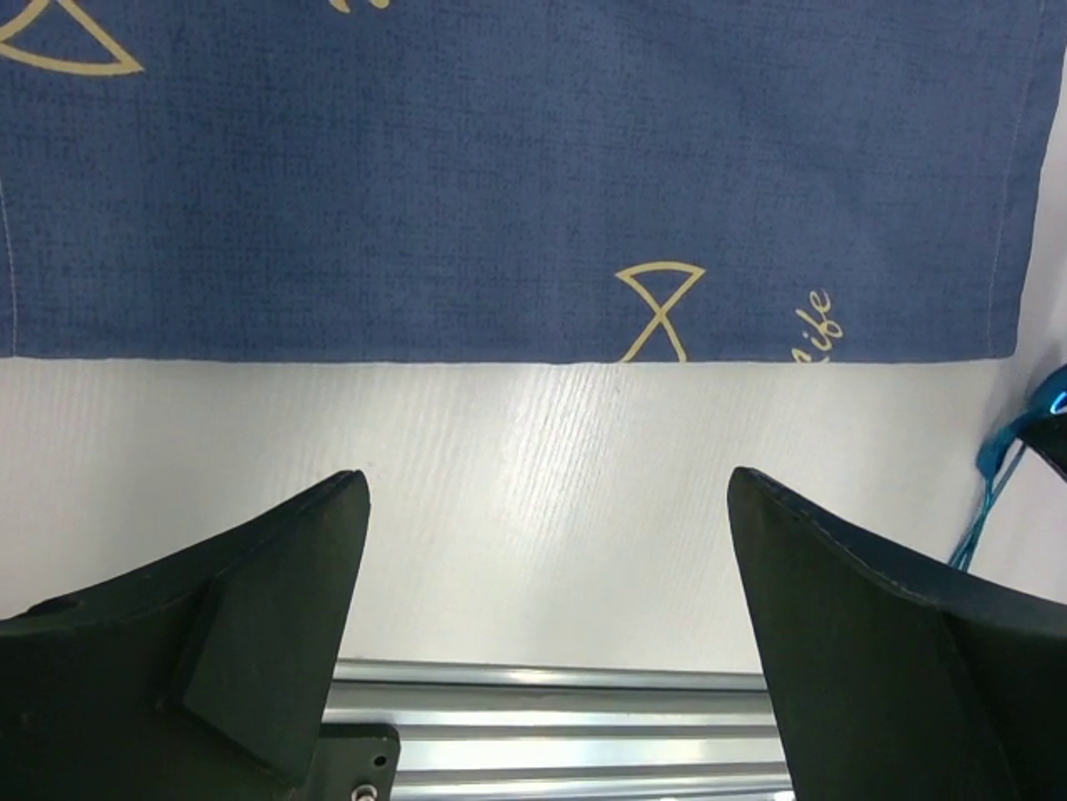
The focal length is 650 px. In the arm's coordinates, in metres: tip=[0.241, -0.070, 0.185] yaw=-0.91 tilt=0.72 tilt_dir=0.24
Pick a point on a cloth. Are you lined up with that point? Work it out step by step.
Cloth: pixel (242, 179)
Going straight down, the gripper lands at: (433, 369)
Gap right in the picture ≈ -0.073 m
Gap up in the picture ≈ 0.082 m
Picture right, in the arm's axes = (cos(yaw), sin(yaw)) = (cos(-0.91), sin(-0.91)) = (0.614, -0.790)
Picture up, in the arm's axes = (-sin(yaw), cos(yaw)) = (0.790, 0.614)
Move = gap right * picture right + gap up * picture up = -0.073 * (0.614, -0.790) + 0.082 * (0.790, 0.614) = (0.020, 0.108) m
New position = tip + move = (0.241, -0.070) + (0.020, 0.108) = (0.261, 0.038) m
Length of the move = sqrt(0.020^2 + 0.108^2) = 0.110 m
Lined up (within 0.02 m)? 0.110 >= 0.02, so no
